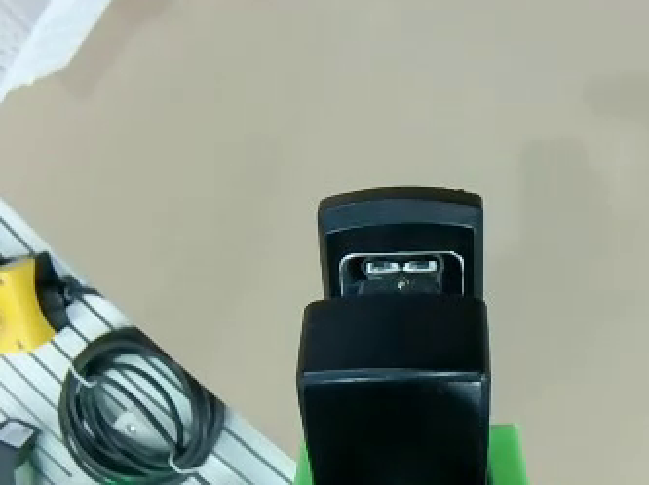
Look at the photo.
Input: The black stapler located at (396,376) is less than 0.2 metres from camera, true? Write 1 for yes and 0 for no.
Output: 1
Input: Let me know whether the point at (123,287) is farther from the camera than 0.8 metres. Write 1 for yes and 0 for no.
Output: 0
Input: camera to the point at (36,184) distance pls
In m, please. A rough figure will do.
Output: Maybe 0.42 metres.
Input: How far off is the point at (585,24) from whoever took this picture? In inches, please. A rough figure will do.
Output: It's roughly 13 inches from the lens.
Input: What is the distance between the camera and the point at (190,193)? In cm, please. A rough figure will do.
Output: The point at (190,193) sits about 40 centimetres away.
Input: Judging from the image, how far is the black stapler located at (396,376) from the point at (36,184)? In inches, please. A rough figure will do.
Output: I'd say 15 inches.
